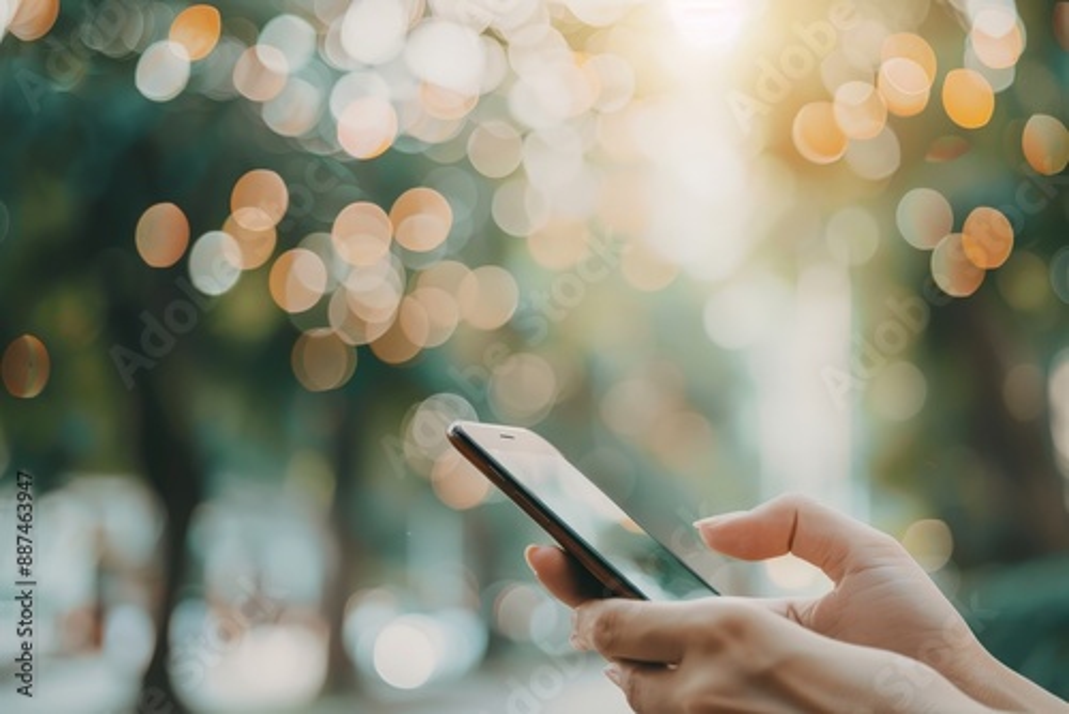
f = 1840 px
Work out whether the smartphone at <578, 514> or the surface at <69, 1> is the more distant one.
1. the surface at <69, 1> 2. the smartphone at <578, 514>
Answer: 1
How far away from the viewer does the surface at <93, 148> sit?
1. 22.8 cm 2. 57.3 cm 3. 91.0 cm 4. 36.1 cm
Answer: 3
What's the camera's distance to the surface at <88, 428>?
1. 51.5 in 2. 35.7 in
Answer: 2
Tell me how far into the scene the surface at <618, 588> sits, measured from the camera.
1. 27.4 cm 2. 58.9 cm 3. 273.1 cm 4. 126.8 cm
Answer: 2
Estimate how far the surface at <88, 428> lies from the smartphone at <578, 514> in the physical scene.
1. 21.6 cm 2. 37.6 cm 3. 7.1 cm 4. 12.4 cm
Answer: 2
